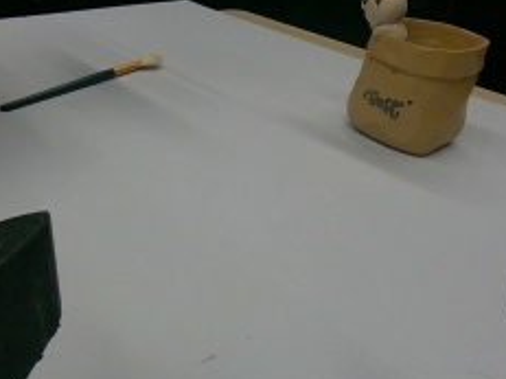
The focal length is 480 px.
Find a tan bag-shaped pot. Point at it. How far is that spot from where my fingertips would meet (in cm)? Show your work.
Where the fingertips would meet: at (282, 226), depth: about 11.2 cm
Tan bag-shaped pot: at (421, 69), depth: about 30.6 cm
Ahead = object depth - fingertip depth = 30.6 - 11.2 = 19.4 cm
Right of the fingertips: about 10.5 cm
Down from the fingertips: about -9.0 cm
Total distance = sqrt(ahead^2 + right^2 + down^2) = sqrt(19.4^2 + 10.5^2 + (-9.0)^2) = 23.8 cm
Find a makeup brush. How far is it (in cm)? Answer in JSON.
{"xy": [150, 62], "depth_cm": 45.3}
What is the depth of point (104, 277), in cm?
22.1
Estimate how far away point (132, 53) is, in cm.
49.2
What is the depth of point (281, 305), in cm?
21.2
